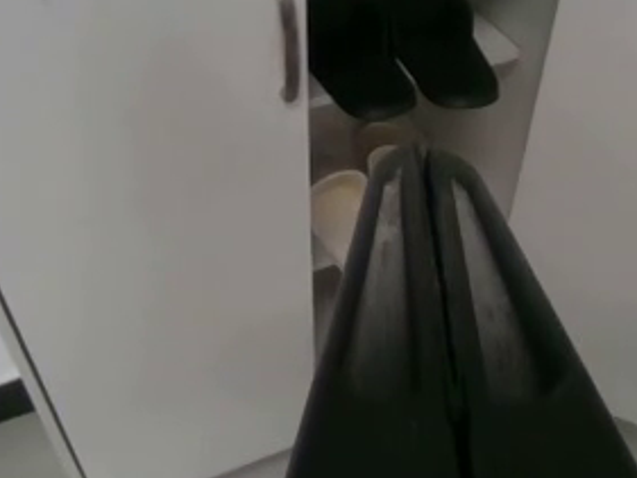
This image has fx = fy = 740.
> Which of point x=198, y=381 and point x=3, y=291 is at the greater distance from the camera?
point x=198, y=381
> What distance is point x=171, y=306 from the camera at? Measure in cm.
69.0
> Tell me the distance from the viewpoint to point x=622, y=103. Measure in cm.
68.6
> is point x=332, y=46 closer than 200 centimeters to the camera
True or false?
true
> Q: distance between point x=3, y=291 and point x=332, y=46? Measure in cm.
37.2
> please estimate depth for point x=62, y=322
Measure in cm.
64.4
